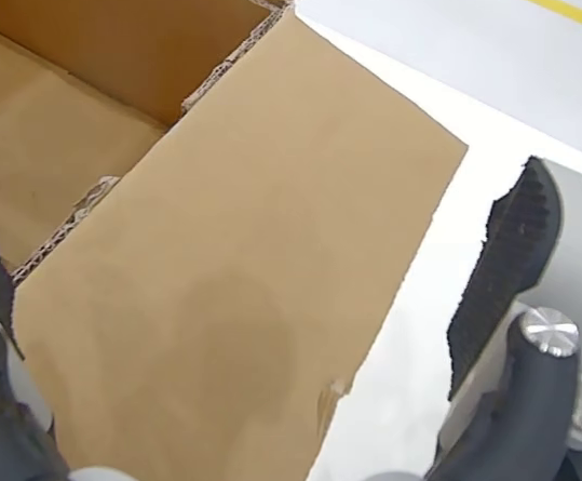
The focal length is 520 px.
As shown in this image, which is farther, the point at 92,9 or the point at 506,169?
the point at 506,169

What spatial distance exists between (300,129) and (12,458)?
0.192 metres

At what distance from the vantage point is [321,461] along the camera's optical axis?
0.322 meters

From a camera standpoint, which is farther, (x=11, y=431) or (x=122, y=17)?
(x=122, y=17)

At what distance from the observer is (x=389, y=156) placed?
0.253 m

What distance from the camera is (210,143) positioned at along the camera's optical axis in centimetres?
22.2

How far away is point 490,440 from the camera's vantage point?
73 mm

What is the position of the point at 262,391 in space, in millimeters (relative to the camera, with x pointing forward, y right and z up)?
(194, -12, -54)

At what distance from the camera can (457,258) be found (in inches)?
15.79

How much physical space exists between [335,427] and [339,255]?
0.500ft

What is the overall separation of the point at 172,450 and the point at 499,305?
0.129m

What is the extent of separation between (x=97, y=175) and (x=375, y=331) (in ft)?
0.828

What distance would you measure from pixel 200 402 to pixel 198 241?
59 millimetres

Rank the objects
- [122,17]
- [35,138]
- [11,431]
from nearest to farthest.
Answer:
[11,431], [122,17], [35,138]

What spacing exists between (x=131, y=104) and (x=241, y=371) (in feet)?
0.942

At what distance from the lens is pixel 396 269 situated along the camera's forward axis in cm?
23.2

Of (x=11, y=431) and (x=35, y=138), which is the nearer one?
(x=11, y=431)

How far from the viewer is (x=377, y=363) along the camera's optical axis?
35.4 cm

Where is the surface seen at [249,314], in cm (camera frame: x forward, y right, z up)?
(20.2, -1.8, -2.8)

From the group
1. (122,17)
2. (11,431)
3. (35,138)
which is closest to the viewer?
(11,431)

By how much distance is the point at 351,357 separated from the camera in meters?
0.210

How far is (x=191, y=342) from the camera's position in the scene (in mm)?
191

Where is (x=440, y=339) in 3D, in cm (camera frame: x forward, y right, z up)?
(36.9, 9.9, -6.8)
